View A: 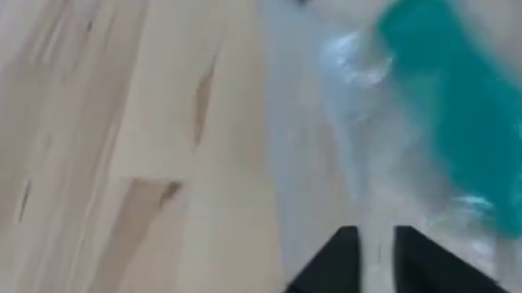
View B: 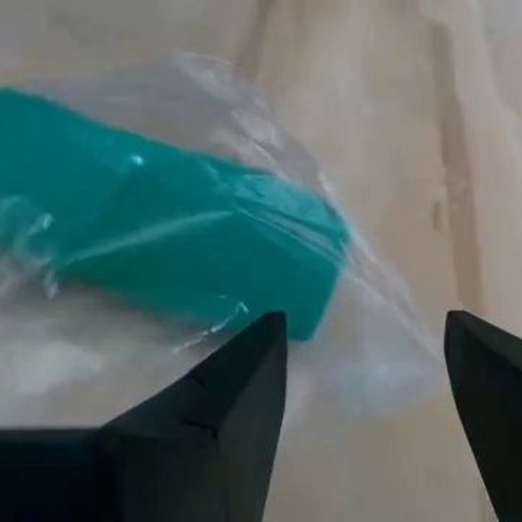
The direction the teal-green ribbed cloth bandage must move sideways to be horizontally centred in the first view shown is left.
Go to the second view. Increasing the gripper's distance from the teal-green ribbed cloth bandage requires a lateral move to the right.
